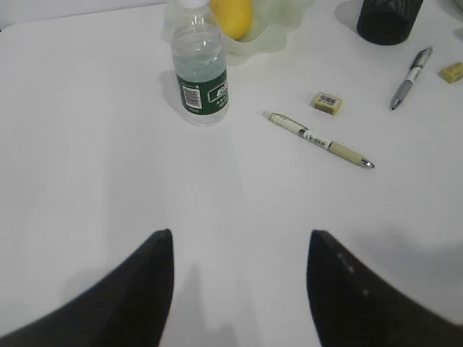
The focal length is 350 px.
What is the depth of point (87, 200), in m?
0.398
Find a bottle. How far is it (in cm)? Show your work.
Location: (198, 52)
Opposite edges: (174, 65), (225, 57)
Apparent span = sqrt((225 - 174)**2 + (65 - 57)**2) = 52 px
True span ~ 5.6 cm
Distance = focal length * true span / apparent span = 350 * 5.6 / 52 = 37.7 cm
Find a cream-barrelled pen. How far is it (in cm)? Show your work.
Location: (280, 119)
Opposite edges: (264, 112), (373, 167)
Apparent span = sqrt((373 - 264)**2 + (167 - 112)**2) = 122 px
True span ~ 15.0 cm
Distance = focal length * true span / apparent span = 350 * 15.0 / 122 = 43.0 cm
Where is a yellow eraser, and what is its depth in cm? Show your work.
Location: (325, 103)
Opposite edges: (314, 98), (339, 107)
Apparent span = sqrt((339 - 314)**2 + (107 - 98)**2) = 27 px
True span ~ 3.4 cm
Distance = focal length * true span / apparent span = 350 * 3.4 / 27 = 44.1 cm
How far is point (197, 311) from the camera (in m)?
0.325
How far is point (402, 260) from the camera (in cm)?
34.5
